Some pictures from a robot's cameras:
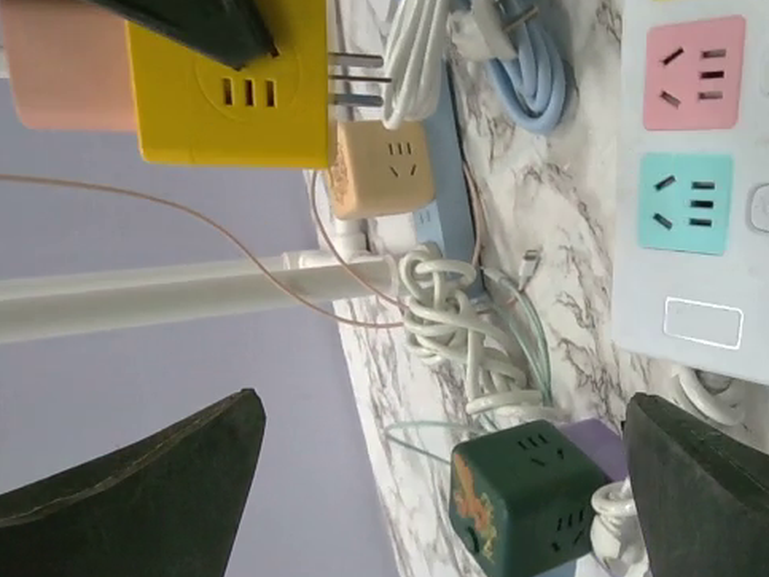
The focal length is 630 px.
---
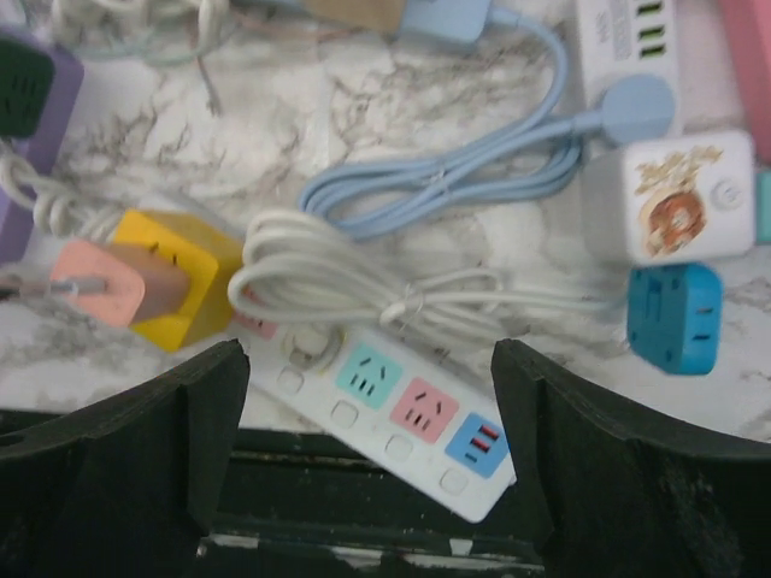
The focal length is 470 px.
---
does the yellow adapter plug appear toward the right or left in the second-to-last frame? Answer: left
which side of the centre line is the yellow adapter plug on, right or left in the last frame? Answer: left
